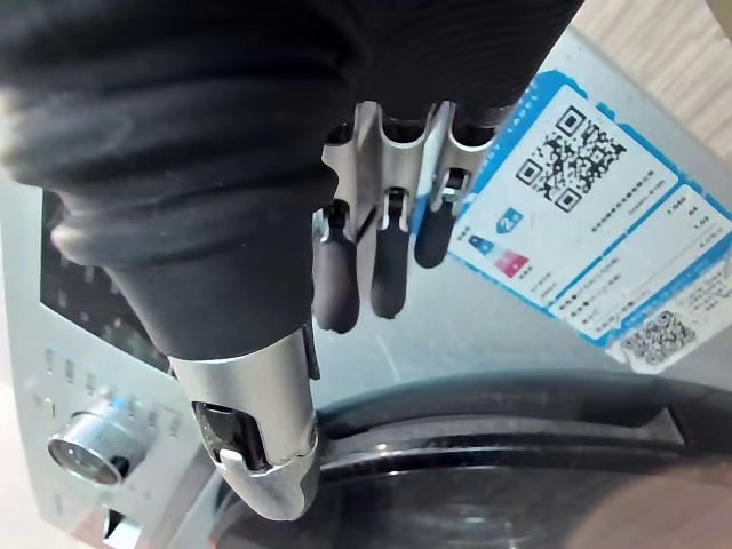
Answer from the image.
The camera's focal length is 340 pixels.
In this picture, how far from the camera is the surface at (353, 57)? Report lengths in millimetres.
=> 44 mm
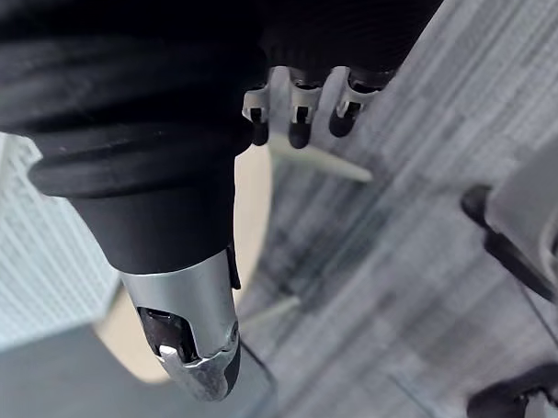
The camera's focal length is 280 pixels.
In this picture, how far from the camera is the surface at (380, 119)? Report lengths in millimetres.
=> 630 mm
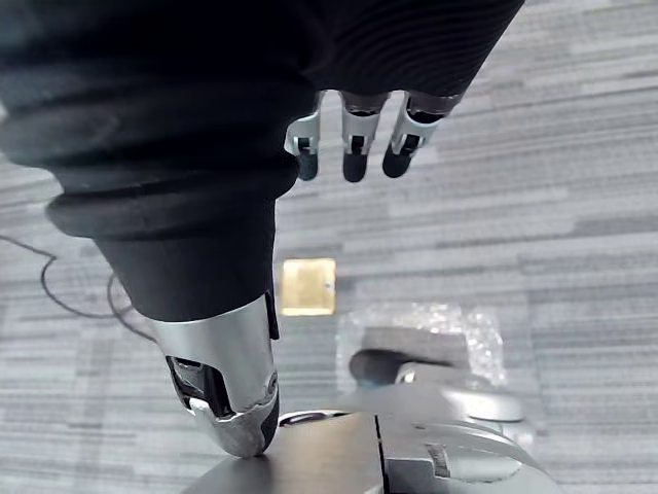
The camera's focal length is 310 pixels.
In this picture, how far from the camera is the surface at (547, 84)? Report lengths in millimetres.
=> 609 mm
